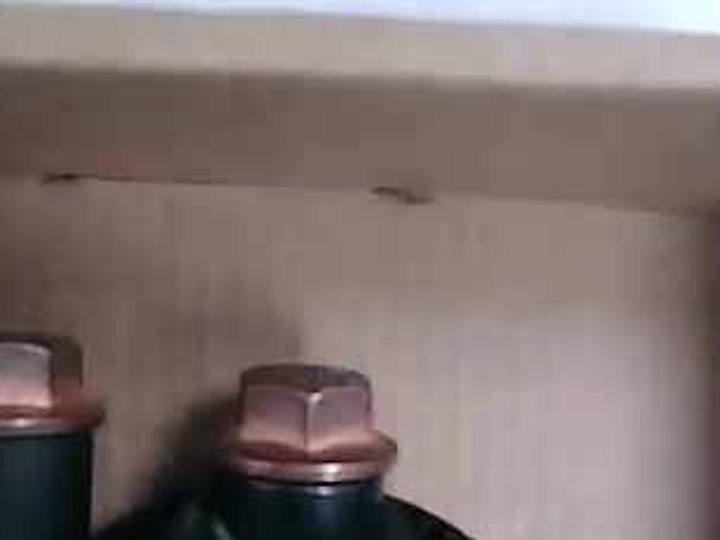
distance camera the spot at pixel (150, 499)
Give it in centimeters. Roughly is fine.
13 centimeters
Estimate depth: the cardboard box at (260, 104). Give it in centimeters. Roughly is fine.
10 centimeters
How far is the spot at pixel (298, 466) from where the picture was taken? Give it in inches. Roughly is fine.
4 inches
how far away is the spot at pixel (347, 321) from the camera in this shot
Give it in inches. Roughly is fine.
5 inches
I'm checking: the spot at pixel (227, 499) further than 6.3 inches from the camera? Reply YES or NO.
NO
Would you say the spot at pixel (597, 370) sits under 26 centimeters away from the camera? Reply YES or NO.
YES
